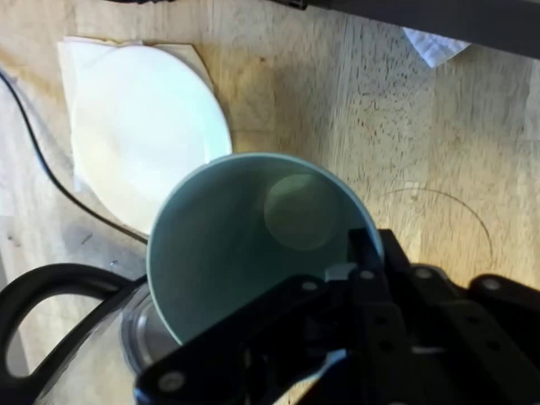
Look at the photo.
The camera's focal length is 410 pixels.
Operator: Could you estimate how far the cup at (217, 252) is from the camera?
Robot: roughly 21.4 centimeters
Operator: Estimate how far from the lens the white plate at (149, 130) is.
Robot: roughly 40.2 centimeters
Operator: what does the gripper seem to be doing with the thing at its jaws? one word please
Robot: holding
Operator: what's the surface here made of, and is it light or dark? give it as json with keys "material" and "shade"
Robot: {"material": "wood", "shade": "light"}
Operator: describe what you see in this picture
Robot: a black robot gripper is at the lower right, with a pale blue-green cup right by its jaws. behind the cup are a round white plate-like item on a pale napkin or cloth, a thin black cable, and a clear container with a curved black handle. it's all on a worn, light wooden surface, with a bit of checked cloth near the top.
